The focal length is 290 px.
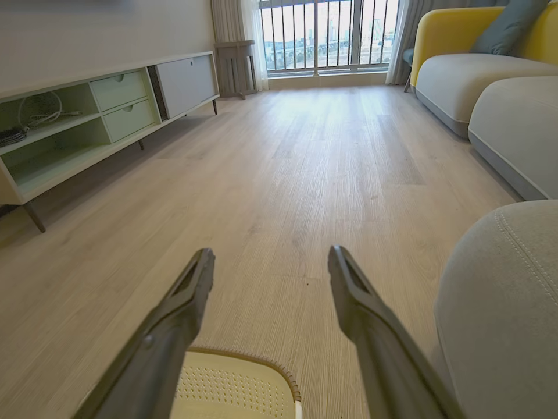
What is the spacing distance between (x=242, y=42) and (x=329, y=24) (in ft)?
3.693

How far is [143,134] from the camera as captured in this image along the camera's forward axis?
1659 millimetres

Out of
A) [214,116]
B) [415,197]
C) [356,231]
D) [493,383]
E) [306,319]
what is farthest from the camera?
[214,116]

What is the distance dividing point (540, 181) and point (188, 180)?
1.400 m

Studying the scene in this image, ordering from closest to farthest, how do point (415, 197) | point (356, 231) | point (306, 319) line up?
point (306, 319) → point (356, 231) → point (415, 197)

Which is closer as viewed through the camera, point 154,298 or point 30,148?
point 154,298

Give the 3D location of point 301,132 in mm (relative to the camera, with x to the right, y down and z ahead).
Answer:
(157, -540, 2024)

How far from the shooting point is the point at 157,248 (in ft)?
3.240

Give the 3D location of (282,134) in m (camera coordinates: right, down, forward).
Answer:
(0.026, -0.522, 2.011)

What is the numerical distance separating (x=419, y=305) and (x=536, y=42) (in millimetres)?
2110

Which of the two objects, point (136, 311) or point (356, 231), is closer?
point (136, 311)

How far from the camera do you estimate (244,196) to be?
1.263 m

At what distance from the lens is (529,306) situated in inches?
12.05

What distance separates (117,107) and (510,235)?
1677 mm

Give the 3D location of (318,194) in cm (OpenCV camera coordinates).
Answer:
(16.9, -6.2, 122.8)

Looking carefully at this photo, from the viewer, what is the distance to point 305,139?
73.84 inches

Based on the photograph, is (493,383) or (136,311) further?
(136,311)

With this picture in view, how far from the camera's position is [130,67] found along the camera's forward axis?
150.2 centimetres

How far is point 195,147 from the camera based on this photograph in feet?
6.330

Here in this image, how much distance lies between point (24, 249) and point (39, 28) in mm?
1164

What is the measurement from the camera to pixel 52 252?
3.320 ft

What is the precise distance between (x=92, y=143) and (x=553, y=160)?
1898 mm

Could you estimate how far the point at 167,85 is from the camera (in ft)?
6.052
